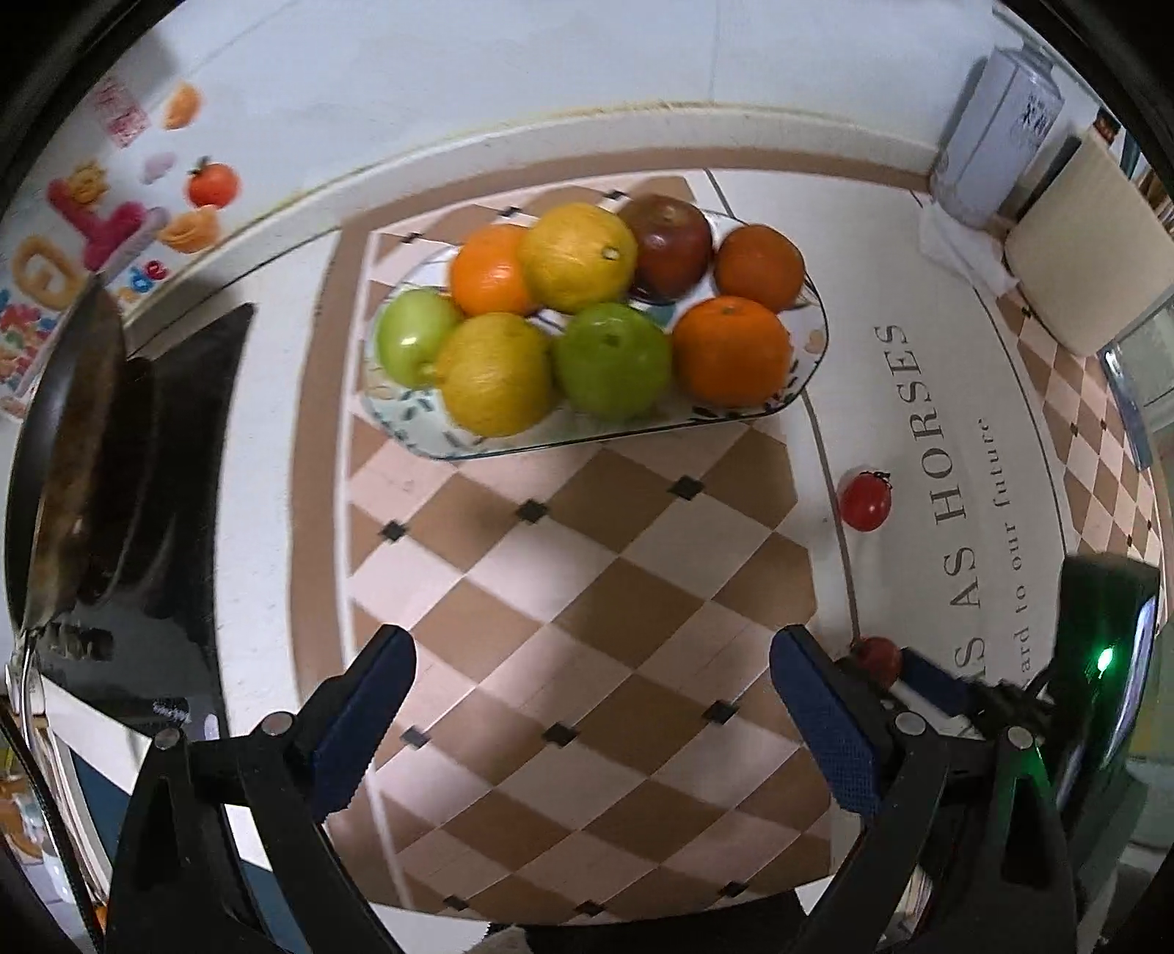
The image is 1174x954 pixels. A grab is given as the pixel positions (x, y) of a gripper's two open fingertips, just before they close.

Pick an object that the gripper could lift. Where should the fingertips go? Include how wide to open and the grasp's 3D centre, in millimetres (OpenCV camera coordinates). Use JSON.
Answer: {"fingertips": [[840, 463], [876, 548]], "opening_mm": 53, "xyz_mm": [150, 4, 220]}

